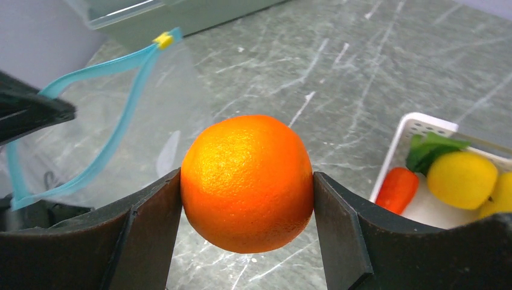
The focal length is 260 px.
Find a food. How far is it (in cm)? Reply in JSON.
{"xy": [247, 173], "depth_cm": 11.7}
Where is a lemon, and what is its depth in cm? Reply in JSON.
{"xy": [463, 173], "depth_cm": 32.9}
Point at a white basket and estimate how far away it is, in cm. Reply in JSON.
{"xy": [427, 211], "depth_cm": 38.8}
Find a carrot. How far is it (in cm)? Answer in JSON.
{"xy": [400, 183], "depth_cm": 36.4}
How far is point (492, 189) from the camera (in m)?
0.330
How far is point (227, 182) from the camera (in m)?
0.117
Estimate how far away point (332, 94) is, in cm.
46.8
